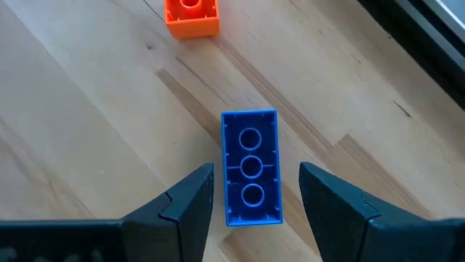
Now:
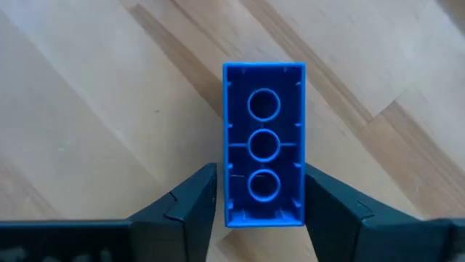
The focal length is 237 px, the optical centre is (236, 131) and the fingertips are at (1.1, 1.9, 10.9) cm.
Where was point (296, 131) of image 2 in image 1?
[273, 156]
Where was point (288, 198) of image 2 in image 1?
[271, 204]
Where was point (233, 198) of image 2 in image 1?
[231, 205]
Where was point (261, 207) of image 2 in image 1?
[252, 211]
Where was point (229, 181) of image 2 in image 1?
[228, 193]
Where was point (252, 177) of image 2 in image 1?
[244, 190]
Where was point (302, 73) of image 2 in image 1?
[275, 117]
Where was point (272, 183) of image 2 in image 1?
[258, 193]
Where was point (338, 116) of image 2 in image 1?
[307, 145]
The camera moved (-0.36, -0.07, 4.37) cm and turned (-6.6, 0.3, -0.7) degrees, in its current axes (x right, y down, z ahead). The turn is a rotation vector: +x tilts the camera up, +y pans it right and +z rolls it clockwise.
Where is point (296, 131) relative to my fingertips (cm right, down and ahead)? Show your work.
Same point in image 1: (273, 156)
Lens distortion: small
Without the rotation = (273, 156) rotated by (6.6, -0.3, 0.7) degrees = (271, 129)
Shift in x = 271 - 296 = -25 px
Pixels from centre = 271 - 236 = 35 px
Depth = (focal length * move right - pixels from centre * move ahead) / shift = (237 * (-0.36) - 35 * 4.37) / (-25) = (-85.32 - 152.95) / (-25) = -238.27 / (-25) = 9.5 cm
Right of the camera = (x - centre x) * depth / focal length = (296 - 236) * 9.5 / 237 = 2.4 cm
Down from the camera = (y - centre y) * depth / focal length = (131 - 131) * 9.5 / 237 = 0.0 cm
From the fingertips = (right, down, depth) - fingertips = (2.4, 0.0, 9.5) - (1.1, 1.9, 10.9) = (1.3, -1.9, -1.4) cm
Between the fingers? no
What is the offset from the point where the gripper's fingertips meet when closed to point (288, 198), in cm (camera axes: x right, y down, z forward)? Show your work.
Same point in image 1: (271, 204)
Lens distortion: small
Without the rotation = (271, 204) rotated by (6.6, -0.3, 0.7) degrees = (268, 175)
Shift in y = 175 - 198 = -23 px
Pixels from centre = 175 - 131 = 44 px
Depth = (focal length * move down - pixels from centre * move ahead) / shift = (237 * (-0.07) - 44 * 4.37) / (-23) = (-16.59 - 192.28) / (-23) = -208.87 / (-23) = 9.1 cm
Right of the camera = (x - centre x) * depth / focal length = (288 - 236) * 9.1 / 237 = 2.0 cm
Down from the camera = (y - centre y) * depth / focal length = (198 - 131) * 9.1 / 237 = 2.6 cm
From the fingertips = (right, down, depth) - fingertips = (2.0, 2.6, 9.1) - (1.1, 1.9, 10.9) = (0.9, 0.7, -1.8) cm
Between the fingers? yes
